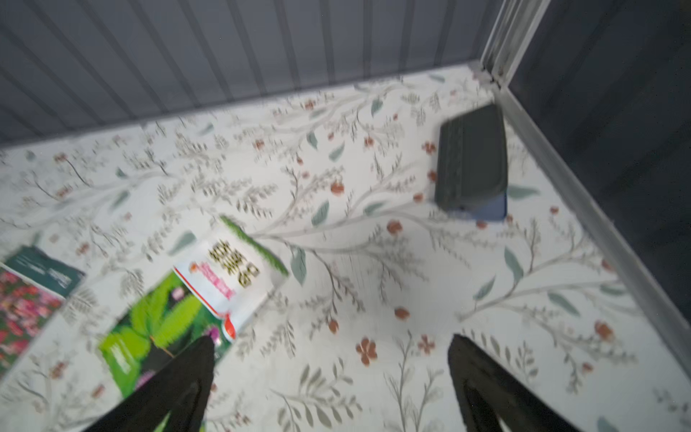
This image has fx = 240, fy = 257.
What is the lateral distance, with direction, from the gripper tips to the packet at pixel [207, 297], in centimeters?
left 11.7 centimeters

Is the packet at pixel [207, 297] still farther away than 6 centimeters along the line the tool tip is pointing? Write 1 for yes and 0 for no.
1

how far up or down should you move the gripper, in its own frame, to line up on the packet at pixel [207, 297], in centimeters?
down 7.6 centimeters

